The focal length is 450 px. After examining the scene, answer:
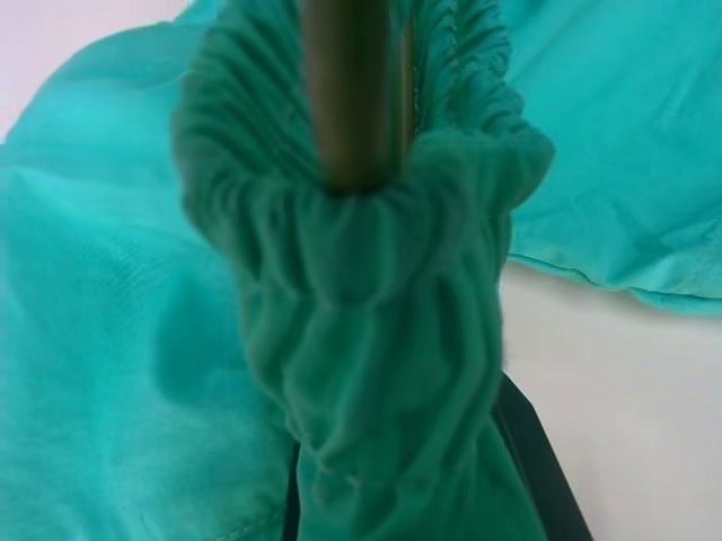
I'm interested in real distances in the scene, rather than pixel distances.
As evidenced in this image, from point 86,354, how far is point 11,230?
0.128 feet

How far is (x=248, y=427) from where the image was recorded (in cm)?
9.1

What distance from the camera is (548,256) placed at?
6.34 inches

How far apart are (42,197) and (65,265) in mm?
19

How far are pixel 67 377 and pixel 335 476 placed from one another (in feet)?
0.269

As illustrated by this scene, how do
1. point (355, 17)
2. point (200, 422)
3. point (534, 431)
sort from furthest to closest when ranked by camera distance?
point (200, 422) → point (534, 431) → point (355, 17)

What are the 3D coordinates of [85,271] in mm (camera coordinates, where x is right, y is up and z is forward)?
(-69, 0, 109)

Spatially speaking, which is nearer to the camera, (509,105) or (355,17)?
(355,17)

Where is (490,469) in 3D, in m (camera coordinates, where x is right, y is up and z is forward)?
(0.018, -0.027, 0.061)

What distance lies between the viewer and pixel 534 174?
0.229 feet

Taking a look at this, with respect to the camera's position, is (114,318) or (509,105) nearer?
(509,105)

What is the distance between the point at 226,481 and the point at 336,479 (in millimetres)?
41

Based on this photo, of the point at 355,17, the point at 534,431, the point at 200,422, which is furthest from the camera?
the point at 200,422

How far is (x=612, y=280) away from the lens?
0.156 m

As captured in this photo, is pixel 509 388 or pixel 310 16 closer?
pixel 310 16

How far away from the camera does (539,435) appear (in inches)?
2.66

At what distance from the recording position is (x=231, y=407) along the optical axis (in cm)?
9.3

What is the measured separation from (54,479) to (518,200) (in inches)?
4.73

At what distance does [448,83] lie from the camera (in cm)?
7.7

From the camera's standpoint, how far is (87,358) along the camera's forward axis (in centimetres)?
10.7

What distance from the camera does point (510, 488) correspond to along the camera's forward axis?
59mm

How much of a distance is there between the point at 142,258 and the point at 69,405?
1.57 inches

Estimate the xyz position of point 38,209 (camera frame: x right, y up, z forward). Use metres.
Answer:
(-0.083, 0.016, 0.112)
